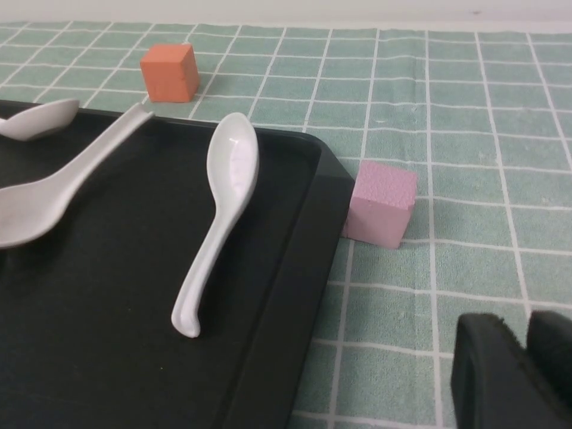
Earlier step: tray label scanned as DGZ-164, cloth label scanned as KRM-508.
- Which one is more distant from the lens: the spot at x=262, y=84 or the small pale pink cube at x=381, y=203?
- The spot at x=262, y=84
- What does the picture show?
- It shows white spoons in a black tray on a green checked cloth, with an orange block and a pink block nearby.
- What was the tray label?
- The tray label was DGZ-164.
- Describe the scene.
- A black tray holding white spoons sits on a green cloth with a white grid pattern. An orange block and a pink block rest on the cloth outside the tray. Dark gripper fingers show at the lower right edge.
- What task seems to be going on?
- The gripper may be picking up or sorting spoons and blocks around a tray, though it isn't clear which.
